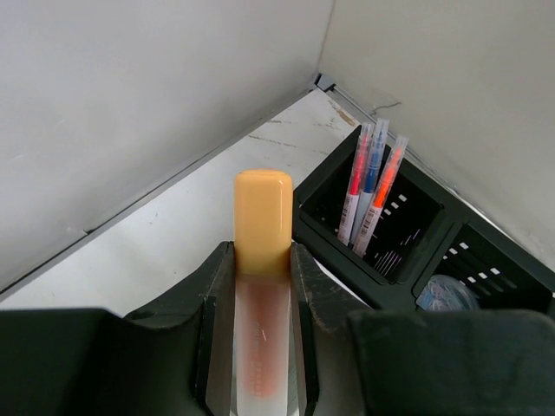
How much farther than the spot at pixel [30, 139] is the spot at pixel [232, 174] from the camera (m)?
0.130m
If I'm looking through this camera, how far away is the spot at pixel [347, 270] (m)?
0.207m
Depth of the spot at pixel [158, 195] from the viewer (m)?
0.346m
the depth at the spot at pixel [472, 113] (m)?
0.366m
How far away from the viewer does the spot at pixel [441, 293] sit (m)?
0.273m
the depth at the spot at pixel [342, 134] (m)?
0.423m
